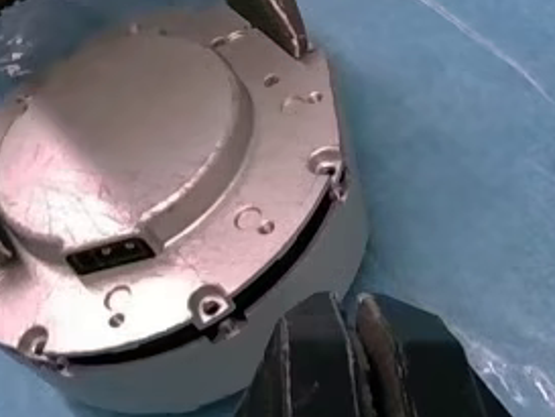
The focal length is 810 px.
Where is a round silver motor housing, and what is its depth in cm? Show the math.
Pixel: (171, 182)
Edge pixels: (12, 349), (322, 58)
Span in pixels = √((322 - 12)² + (349 - 58)²) = 425 px
Physical span ≈ 8.4 cm
Distance from the camera = focal length · physical span / span in pixels = 810 · 8.4 / 425 = 16.0 cm
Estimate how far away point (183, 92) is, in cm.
16.4
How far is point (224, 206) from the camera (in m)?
0.155
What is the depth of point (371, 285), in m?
0.178
